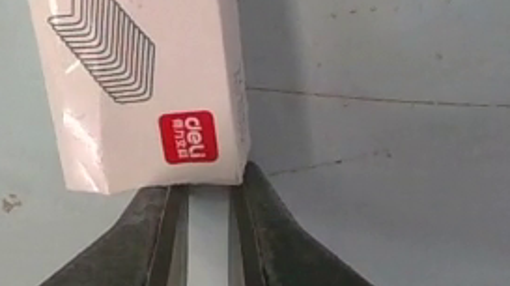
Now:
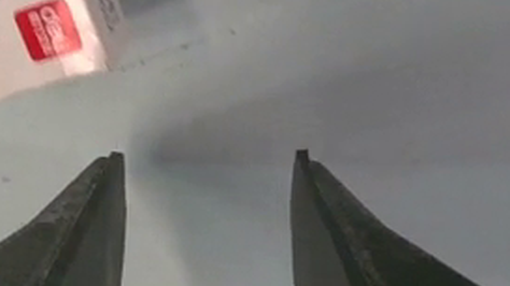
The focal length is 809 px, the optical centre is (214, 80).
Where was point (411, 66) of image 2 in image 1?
out of view
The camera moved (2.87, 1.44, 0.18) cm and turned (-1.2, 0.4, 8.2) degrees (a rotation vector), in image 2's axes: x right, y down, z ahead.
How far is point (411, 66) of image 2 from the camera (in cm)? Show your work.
In image 1: out of view, so can't triangulate
Depth by eye ≈ 14.8 cm
